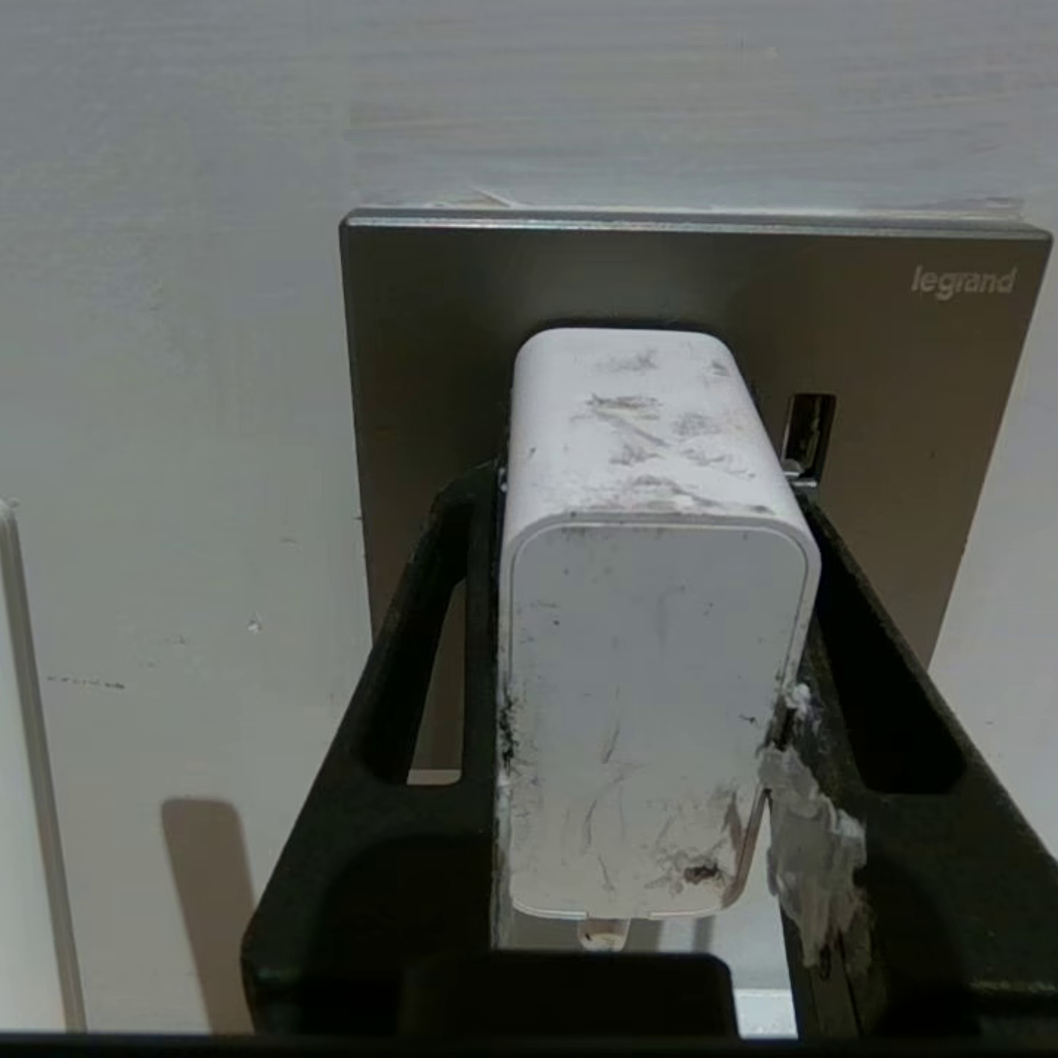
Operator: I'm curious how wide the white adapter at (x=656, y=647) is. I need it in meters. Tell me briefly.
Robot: I'd say 0.030 m.
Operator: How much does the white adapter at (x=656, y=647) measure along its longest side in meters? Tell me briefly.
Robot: Around 0.071 m long.
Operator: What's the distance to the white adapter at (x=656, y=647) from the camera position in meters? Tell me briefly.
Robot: 0.093 m.
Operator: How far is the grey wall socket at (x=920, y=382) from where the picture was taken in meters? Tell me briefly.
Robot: Depth: 0.128 m.
